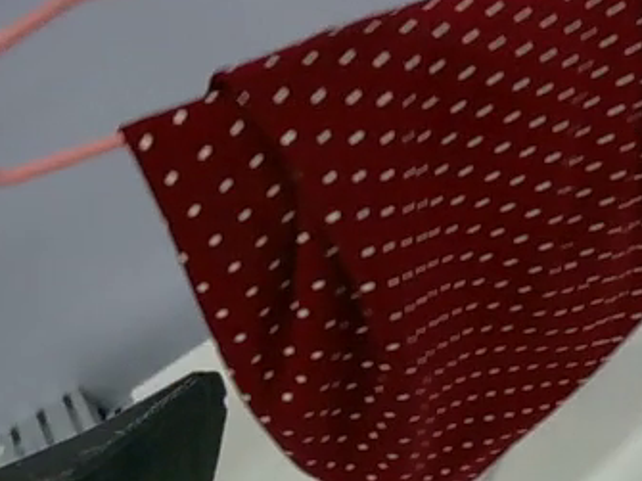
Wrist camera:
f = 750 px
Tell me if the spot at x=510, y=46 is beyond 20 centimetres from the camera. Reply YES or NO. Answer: YES.
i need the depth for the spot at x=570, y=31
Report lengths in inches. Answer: 10.7 inches.
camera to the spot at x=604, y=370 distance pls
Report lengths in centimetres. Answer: 62.7 centimetres.
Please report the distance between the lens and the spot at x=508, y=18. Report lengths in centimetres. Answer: 26.1 centimetres.
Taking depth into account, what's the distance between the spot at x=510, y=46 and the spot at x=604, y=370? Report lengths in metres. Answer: 0.445 metres.
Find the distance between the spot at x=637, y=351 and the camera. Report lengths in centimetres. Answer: 63.0 centimetres.
